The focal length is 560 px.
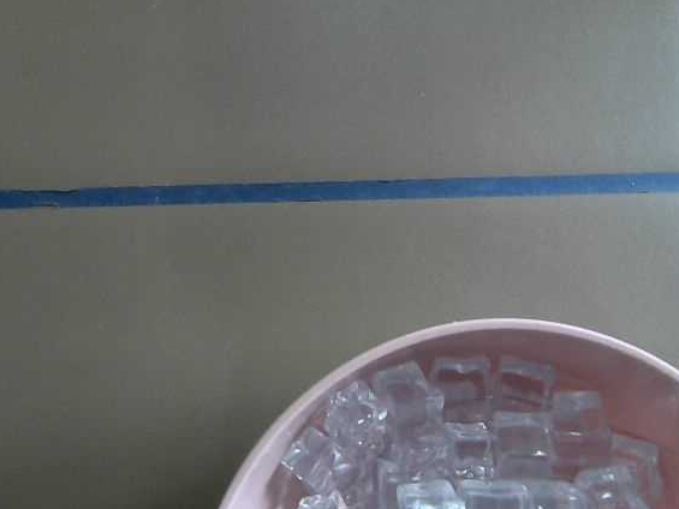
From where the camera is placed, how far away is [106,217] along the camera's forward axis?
0.944ft

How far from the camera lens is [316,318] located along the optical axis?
0.921 ft

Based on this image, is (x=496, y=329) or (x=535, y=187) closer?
(x=496, y=329)

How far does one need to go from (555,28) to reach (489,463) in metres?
0.221

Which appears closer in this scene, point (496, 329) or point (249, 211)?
point (496, 329)

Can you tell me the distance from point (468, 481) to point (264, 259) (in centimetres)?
14.1

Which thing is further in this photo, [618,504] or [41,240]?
[41,240]

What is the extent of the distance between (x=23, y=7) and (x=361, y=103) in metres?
0.187

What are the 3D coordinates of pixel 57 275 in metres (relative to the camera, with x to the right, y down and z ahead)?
(-0.144, 0.011, 0.286)

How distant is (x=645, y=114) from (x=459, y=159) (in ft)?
0.327

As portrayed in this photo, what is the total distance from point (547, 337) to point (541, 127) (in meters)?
0.140

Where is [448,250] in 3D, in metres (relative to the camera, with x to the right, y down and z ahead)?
(0.056, -0.002, 0.282)

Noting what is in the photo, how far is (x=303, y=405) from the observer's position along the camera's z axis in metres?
0.181

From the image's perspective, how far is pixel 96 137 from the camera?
0.292 meters

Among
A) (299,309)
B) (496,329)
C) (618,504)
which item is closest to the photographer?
(496,329)

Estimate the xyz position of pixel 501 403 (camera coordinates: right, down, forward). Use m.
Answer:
(0.067, 0.062, 0.228)

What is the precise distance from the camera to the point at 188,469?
0.903ft

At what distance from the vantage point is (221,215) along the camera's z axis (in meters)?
0.286

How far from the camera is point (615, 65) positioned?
28.8cm

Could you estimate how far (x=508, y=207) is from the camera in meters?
0.283

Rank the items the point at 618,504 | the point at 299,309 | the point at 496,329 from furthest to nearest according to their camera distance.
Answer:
the point at 299,309 → the point at 618,504 → the point at 496,329

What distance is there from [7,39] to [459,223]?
0.257 metres

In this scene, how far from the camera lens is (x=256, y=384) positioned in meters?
0.278
